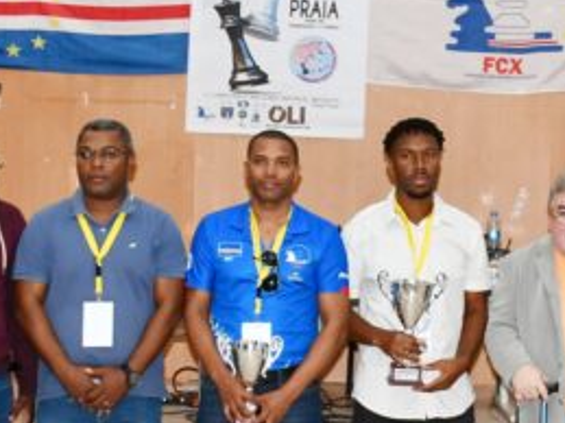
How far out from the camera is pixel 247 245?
415 centimetres

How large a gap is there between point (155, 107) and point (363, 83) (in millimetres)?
1160

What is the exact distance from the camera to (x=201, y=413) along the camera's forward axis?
420 cm

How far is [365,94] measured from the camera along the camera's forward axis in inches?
331

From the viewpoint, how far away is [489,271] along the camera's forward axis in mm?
4291

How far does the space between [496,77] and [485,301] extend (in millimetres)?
4240

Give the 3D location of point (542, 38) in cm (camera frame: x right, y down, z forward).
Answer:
(142, -95, 822)

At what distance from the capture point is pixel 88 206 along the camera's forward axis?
13.9 feet

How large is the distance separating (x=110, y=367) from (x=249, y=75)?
14.6 ft

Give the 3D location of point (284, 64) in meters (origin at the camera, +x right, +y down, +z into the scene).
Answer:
(0.02, -0.81, 8.40)

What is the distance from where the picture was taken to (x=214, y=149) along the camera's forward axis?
28.0ft

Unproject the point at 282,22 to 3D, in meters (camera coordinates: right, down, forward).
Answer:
(0.01, -1.04, 8.38)

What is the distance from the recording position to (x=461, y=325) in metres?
4.22

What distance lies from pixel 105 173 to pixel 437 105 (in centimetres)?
449

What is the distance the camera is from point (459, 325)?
4203mm

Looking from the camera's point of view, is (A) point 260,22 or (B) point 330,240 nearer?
(B) point 330,240

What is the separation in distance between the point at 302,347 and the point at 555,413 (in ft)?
2.32

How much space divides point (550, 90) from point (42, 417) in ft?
15.5

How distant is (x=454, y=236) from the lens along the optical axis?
164 inches

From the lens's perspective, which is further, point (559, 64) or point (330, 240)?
point (559, 64)
